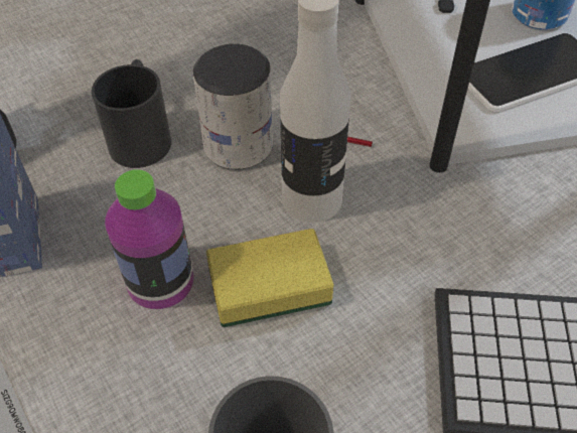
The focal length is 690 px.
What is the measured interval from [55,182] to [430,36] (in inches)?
18.25

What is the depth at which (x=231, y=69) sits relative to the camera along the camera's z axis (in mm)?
649

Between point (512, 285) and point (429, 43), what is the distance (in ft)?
1.077

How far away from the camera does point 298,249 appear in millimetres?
616

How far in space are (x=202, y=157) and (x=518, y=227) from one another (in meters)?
0.323

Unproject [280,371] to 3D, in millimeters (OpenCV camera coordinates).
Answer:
(-7, 129, 578)

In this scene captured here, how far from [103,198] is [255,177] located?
15.7 cm

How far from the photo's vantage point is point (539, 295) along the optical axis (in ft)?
1.991

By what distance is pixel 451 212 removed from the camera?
681 mm

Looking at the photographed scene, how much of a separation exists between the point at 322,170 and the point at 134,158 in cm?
21.2

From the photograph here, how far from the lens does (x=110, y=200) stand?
693mm

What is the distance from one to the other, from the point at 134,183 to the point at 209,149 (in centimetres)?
18.7

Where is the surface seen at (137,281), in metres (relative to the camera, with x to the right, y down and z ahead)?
(-0.128, 0.055, 0.581)

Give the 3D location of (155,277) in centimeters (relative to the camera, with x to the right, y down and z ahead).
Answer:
(-11.1, 5.1, 57.5)

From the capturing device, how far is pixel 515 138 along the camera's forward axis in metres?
0.723

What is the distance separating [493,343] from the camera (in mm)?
575

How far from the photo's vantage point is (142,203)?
526 millimetres

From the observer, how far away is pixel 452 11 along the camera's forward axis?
2.807 ft
